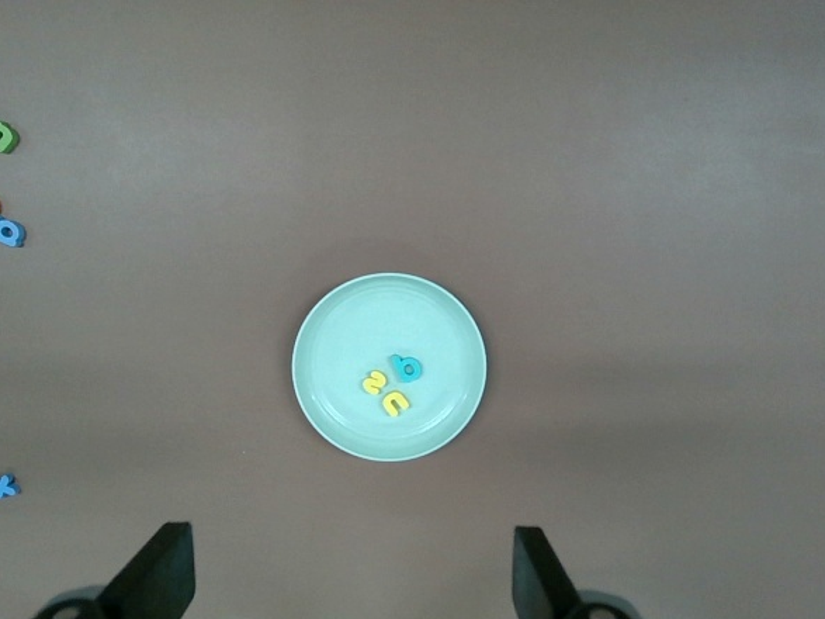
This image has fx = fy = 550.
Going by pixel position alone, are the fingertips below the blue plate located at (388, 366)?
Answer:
Yes.
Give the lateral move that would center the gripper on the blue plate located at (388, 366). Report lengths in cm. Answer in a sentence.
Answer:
The side-to-side move that centers the gripper on the blue plate is 0.9cm to the right.
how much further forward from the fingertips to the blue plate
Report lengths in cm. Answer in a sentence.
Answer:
Along the gripper's pointing direction, the blue plate lies ahead of the fingertips by 41.3cm.
